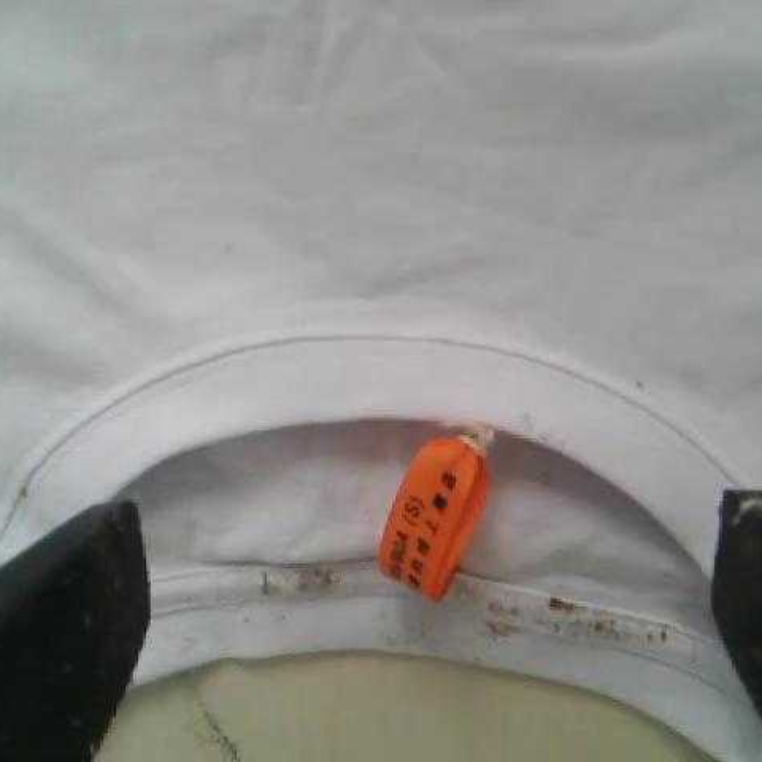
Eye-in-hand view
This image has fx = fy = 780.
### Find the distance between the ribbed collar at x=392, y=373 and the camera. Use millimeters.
165 millimeters

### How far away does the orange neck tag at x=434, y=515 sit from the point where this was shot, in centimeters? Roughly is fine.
15 centimeters

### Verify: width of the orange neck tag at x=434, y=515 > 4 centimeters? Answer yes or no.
no

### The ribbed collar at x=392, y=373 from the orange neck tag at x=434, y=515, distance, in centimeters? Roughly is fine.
3 centimeters

